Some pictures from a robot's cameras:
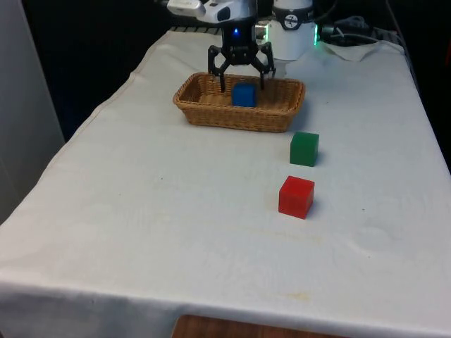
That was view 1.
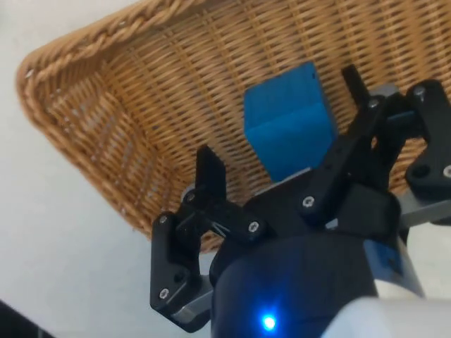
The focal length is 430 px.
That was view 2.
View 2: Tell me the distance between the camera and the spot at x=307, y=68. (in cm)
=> The camera is 27.3cm from the spot at x=307, y=68.
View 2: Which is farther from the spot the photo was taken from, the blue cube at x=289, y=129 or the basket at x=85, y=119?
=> That would be the basket.
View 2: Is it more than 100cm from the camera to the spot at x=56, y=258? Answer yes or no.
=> No
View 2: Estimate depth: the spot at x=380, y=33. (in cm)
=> The depth is 27.0cm.
